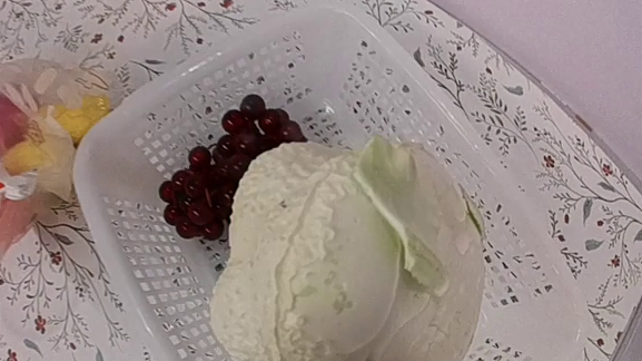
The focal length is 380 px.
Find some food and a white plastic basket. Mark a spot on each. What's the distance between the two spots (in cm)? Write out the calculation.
Food: pixel (198, 194), depth ≈ 28.8 cm
White plastic basket: pixel (299, 52), depth ≈ 30.7 cm
Gap across the image ≈ 14.3 cm
Depth gap = 30.7 - 28.8 = 1.9 cm
Total distance = √(gap across the image² + depth gap²) = √(14.3² + 1.9²) = 14.4 cm
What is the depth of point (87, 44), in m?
0.401
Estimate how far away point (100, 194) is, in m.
0.251
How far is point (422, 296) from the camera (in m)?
0.087
